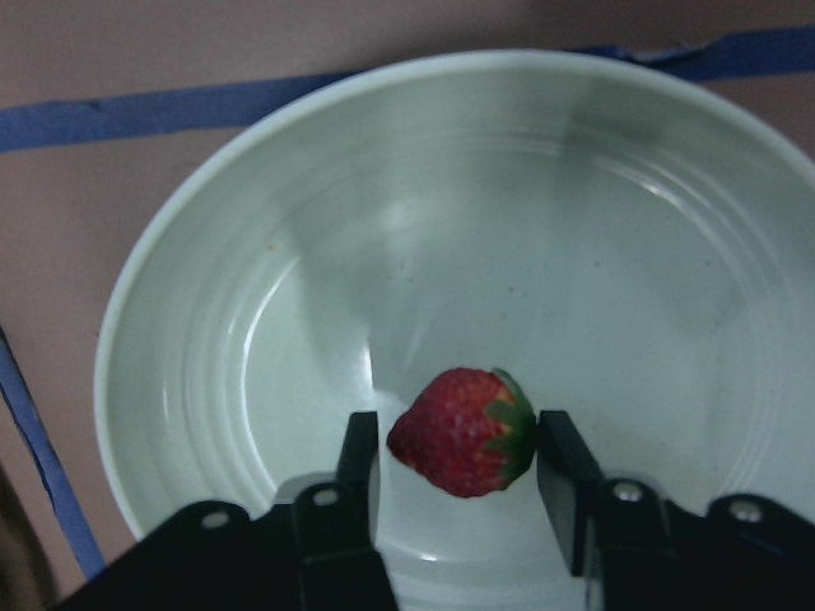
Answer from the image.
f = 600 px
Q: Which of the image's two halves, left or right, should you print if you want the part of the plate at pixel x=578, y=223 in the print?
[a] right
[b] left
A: [a] right
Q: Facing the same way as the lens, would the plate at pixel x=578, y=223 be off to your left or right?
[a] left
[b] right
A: [b] right
